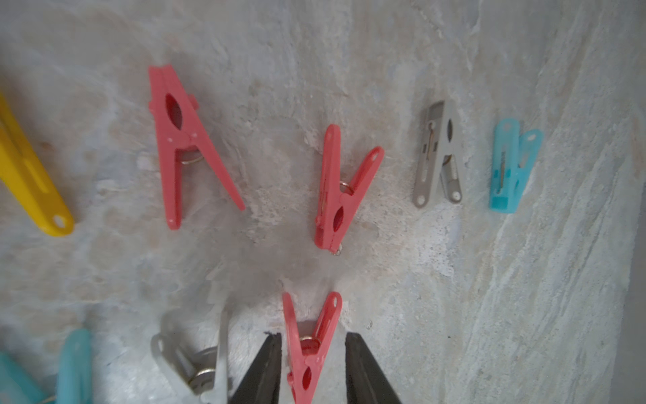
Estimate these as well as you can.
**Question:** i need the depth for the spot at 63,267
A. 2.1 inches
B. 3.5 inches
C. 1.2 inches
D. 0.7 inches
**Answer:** B.

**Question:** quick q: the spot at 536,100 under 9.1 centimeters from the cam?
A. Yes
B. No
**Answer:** B.

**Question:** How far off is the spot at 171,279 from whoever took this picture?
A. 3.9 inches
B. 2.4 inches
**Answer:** A.

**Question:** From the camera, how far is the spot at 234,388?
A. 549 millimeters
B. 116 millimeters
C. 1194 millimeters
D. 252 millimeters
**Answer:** B.

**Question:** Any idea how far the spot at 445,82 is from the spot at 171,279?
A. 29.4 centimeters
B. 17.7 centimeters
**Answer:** B.

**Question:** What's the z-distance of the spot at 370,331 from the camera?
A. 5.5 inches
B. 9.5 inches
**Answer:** A.

